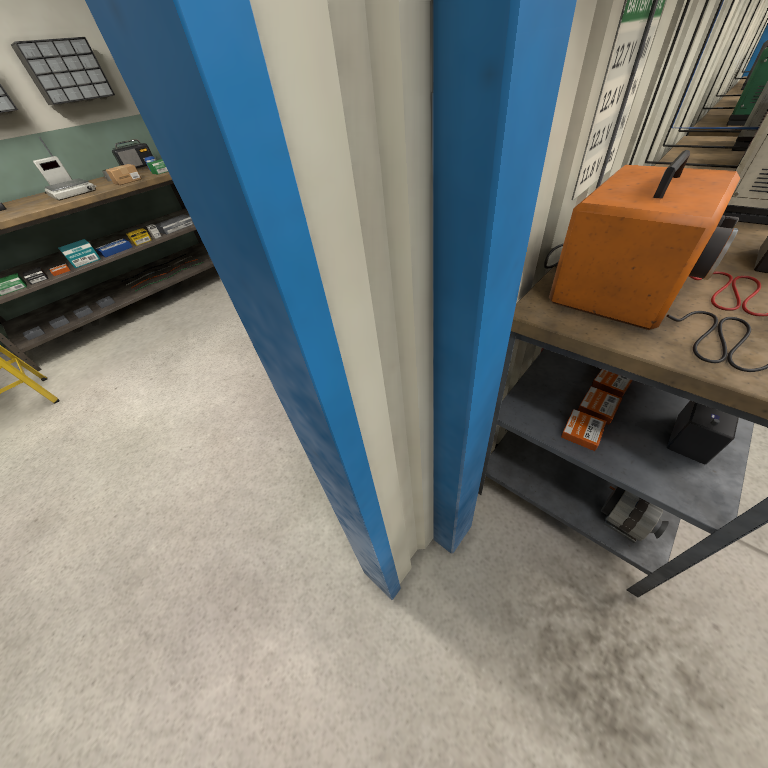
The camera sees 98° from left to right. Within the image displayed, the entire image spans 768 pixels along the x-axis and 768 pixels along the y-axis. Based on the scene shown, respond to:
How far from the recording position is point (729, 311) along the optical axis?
0.698 m

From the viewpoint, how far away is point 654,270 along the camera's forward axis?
60.9cm

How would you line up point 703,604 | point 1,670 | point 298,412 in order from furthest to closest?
1. point 1,670
2. point 703,604
3. point 298,412

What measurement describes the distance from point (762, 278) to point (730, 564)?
3.184 feet

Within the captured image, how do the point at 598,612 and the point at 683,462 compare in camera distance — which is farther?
the point at 598,612

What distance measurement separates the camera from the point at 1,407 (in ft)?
6.965

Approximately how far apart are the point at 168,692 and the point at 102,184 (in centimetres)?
312.6

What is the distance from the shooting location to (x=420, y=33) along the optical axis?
32.3 centimetres

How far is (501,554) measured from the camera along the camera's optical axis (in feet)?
3.988

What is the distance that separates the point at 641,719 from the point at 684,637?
27.7cm

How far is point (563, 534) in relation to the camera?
48.86 inches

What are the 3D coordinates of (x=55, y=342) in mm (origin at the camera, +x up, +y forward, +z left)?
(329, 2626, 2606)

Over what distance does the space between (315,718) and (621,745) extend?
82.7 cm

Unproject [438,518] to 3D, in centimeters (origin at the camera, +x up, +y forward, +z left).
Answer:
(-44.8, 110.2, -18.1)

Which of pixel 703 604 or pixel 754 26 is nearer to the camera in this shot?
pixel 703 604

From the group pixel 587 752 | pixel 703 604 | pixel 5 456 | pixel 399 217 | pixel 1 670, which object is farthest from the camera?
pixel 5 456

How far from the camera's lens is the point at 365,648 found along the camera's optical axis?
3.492ft

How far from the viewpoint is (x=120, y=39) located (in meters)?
0.241

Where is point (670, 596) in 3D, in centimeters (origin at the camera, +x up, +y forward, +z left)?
(-69.1, 107.6, -93.1)

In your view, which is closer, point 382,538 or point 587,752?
point 382,538

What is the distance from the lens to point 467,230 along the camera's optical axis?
427 mm

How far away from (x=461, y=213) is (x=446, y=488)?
72.0 cm

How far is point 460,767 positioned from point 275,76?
1.411 metres
